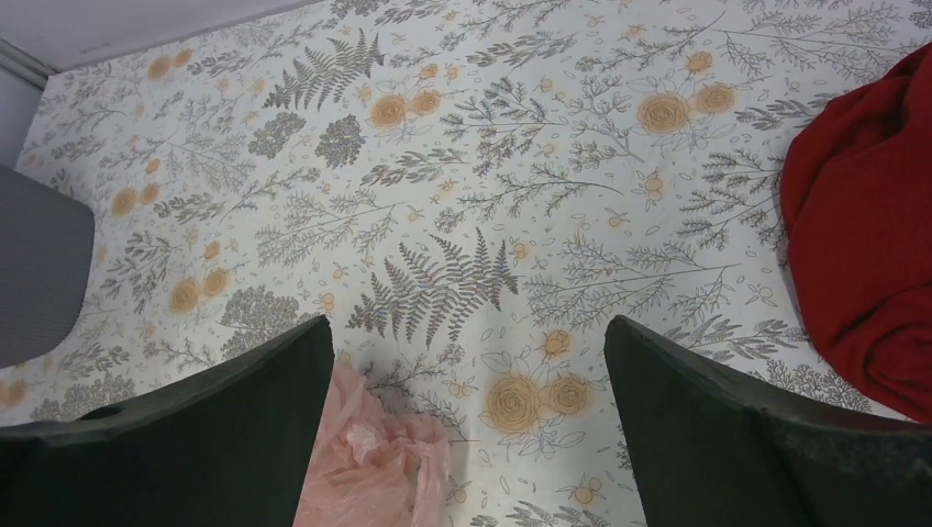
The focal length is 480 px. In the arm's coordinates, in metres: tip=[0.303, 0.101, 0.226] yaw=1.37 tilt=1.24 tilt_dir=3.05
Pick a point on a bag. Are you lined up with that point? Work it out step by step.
Bag: at (368, 455)
Going straight down, the gripper lands at: (568, 390)
Offset right in the picture ≈ -0.119 m
Offset up in the picture ≈ -0.043 m
Picture right, in the arm's axes = (cos(yaw), sin(yaw)) = (cos(1.37), sin(1.37)) = (0.199, 0.980)
Picture up, in the arm's axes = (-sin(yaw), cos(yaw)) = (-0.980, 0.199)
Move = offset right × picture right + offset up × picture up = -0.119 × (0.199, 0.980) + (-0.043) × (-0.980, 0.199) = (0.018, -0.125) m
New position = tip + move = (0.303, 0.101) + (0.018, -0.125) = (0.321, -0.024) m
Distance to move = √(0.018² + (-0.125)²) = 0.126 m
Lined up (within 0.02 m)? 0.126 ≥ 0.02, so no
